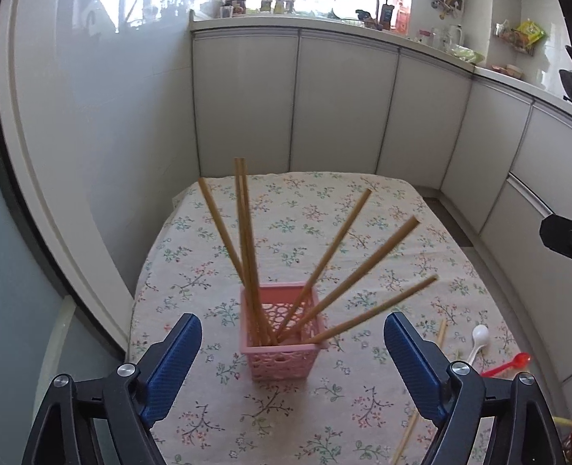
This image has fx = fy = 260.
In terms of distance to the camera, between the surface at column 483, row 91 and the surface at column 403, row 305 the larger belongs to the surface at column 483, row 91.
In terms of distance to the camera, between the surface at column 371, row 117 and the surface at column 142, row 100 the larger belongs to the surface at column 371, row 117.
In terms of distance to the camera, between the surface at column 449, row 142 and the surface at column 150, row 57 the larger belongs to the surface at column 449, row 142.
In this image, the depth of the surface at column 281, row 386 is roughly 26.9 cm.
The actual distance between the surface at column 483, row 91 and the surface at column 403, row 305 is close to 108.6 cm.
